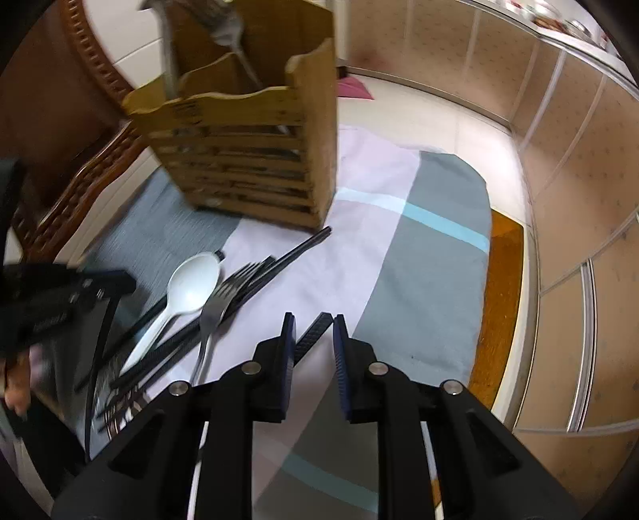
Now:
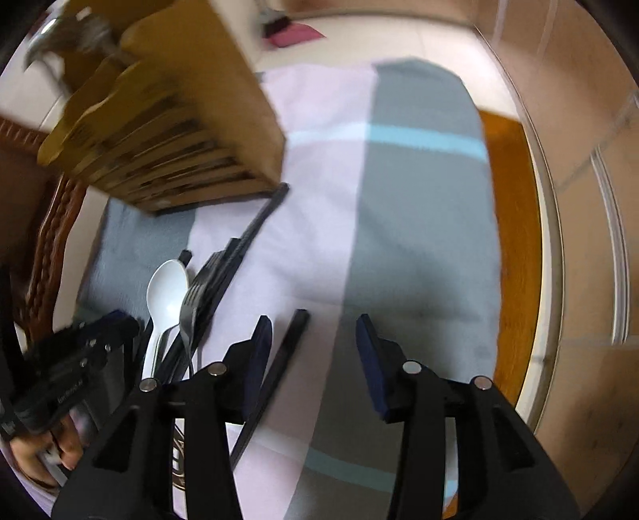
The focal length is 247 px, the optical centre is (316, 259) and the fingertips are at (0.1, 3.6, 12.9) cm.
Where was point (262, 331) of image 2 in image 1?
[289, 328]
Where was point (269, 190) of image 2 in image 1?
[316, 228]
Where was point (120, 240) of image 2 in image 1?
[151, 216]
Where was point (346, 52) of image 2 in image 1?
[388, 118]
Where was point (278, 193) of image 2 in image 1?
[322, 233]
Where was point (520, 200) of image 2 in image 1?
[506, 291]
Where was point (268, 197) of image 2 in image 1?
[312, 234]
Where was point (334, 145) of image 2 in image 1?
[374, 209]
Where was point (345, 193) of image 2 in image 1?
[376, 251]
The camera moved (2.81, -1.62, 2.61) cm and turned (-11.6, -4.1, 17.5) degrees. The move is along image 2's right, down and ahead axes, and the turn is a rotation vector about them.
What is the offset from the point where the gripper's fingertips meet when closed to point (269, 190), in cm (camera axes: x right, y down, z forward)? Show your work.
Match in image 1: (316, 228)
Lens distortion: small
Without the rotation = (316, 228) rotated by (11.6, 4.1, -17.5) degrees = (316, 175)
Disparity in x = 316 - 269 = 47 px
Pixels from centre = 316 - 316 = 0 px
Depth = (focal length * move right - pixels from centre * move ahead) / disparity = (247 * 2.81 - 0 * 2.61) / 47 = (694.07 - 0) / 47 = 694.07 / 47 = 14.8 cm
Right of the camera ~ -2.9 cm
Down from the camera ~ -4.3 cm
Offset = (right, down, depth) - fingertips = (-2.9, -4.3, 14.8) - (0.1, 3.6, 12.9) = (-3.0, -7.9, 1.9) cm
If I closed now, would that point be between the fingertips? no
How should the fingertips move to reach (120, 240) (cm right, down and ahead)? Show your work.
Match in image 1: (151, 216)
Lens distortion: too large to triangulate
Estimated depth ~ 19.4 cm
Right of the camera ~ -20.2 cm
Down from the camera ~ -2.0 cm
Offset = (right, down, depth) - fingertips = (-20.2, -2.0, 19.4) - (0.1, 3.6, 12.9) = (-20.3, -5.6, 6.5) cm
If I closed now, would that point be between the fingertips? no
